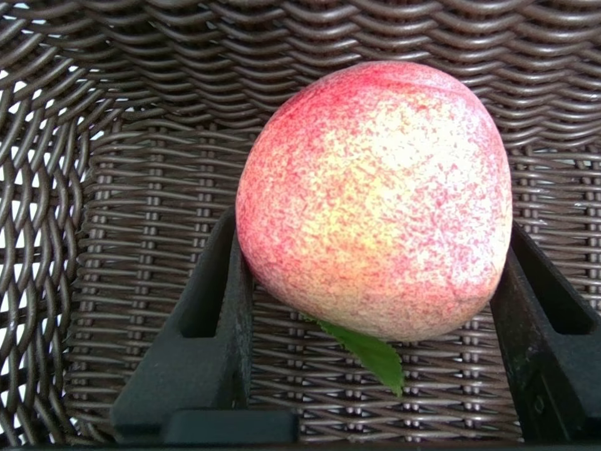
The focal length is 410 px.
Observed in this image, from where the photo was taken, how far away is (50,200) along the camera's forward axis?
0.157 m

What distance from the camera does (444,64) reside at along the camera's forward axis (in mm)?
114

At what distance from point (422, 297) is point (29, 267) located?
0.452 ft

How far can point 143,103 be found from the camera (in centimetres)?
16.2

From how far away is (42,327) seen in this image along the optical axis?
6.11 inches

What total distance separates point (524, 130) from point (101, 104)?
0.160 m

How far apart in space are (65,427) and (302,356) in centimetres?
9.2

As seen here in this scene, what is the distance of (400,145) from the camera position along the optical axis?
0.277 feet

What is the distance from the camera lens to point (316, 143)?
3.53 inches

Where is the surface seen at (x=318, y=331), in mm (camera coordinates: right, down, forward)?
(7, 39, 151)

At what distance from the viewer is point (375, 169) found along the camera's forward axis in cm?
8.4

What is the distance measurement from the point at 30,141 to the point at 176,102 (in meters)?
0.051

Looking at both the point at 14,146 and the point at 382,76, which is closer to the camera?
the point at 382,76

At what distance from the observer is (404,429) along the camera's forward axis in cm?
14.3

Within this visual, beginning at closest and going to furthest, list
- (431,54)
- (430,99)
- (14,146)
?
(430,99) < (431,54) < (14,146)

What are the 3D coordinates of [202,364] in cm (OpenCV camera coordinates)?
(-1.9, 2.7, 7.9)

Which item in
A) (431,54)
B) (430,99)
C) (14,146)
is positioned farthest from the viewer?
(14,146)

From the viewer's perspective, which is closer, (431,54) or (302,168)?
(302,168)

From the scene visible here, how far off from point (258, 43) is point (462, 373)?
0.430ft

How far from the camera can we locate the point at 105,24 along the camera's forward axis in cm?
12.3

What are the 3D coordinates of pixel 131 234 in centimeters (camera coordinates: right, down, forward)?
(-6.6, 0.4, 16.4)

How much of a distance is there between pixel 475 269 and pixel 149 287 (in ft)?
0.403

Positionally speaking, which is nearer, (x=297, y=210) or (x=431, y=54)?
(x=297, y=210)
